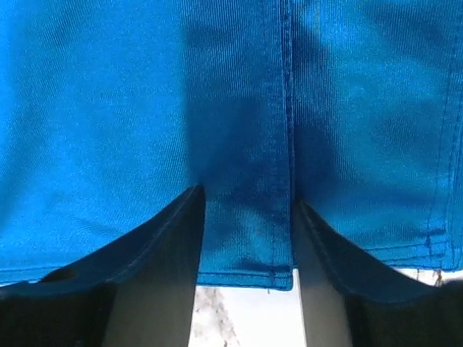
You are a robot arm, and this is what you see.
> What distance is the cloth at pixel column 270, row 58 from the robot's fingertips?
5.6 cm
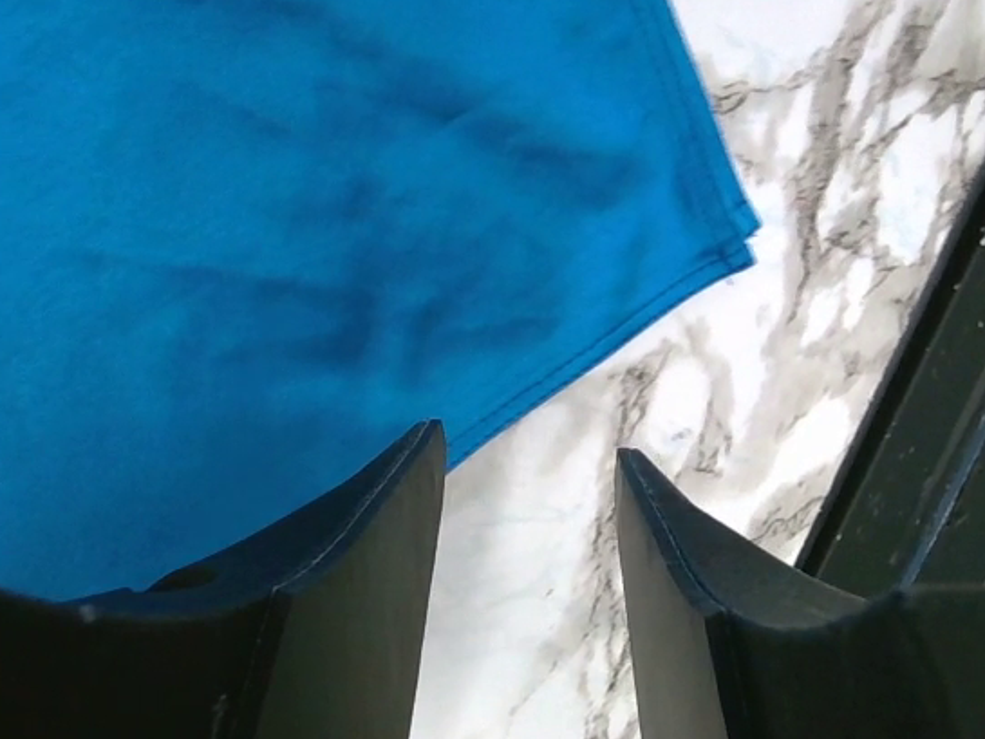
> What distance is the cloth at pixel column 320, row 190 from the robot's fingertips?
8.1 cm
